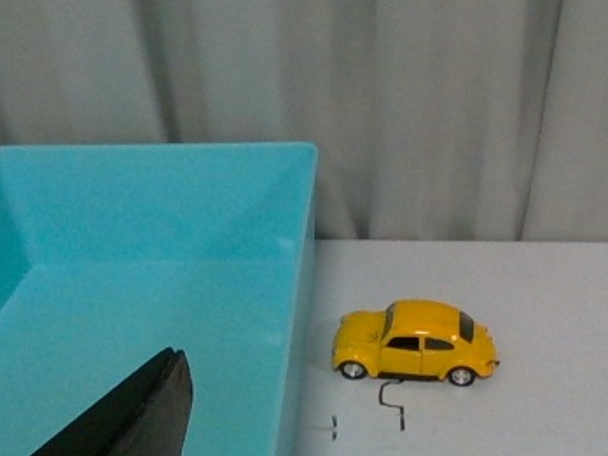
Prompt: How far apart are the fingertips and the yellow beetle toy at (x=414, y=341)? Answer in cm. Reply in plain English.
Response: The yellow beetle toy at (x=414, y=341) lies roughly 34.0 centimetres from the fingertips.

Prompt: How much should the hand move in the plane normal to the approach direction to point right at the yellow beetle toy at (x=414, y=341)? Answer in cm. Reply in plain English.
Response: The alignment correction needed for the yellow beetle toy at (x=414, y=341) in the gripper's own frame is 0.2 centimetres to the right and 22.1 centimetres down.

